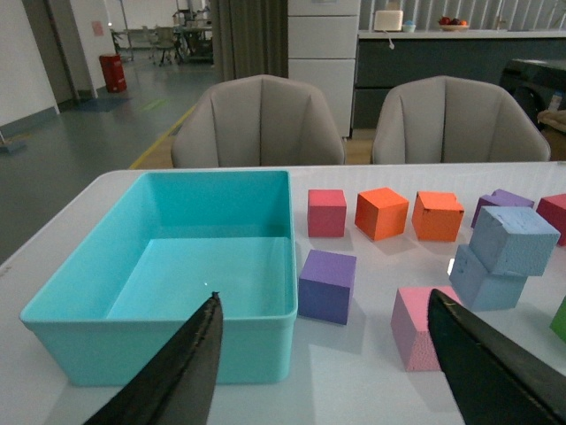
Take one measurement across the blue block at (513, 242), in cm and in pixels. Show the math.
True span ≈ 7.8 cm
Opposite edges: (512, 275), (516, 207)
Apparent span = √((516 − 512)² + (275 − 207)²) = 68 px
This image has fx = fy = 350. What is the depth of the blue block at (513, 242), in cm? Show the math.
Distance from the camera = focal length × true span ÷ apparent span = 350 × 7.8 ÷ 68 = 40.1 cm
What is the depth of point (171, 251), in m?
0.553
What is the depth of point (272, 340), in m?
0.307
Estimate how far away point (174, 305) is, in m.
0.449
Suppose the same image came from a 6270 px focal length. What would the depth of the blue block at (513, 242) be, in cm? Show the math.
Distance from the camera = focal length × true span ÷ apparent span = 6270 × 7.8 ÷ 68 = 719.2 cm
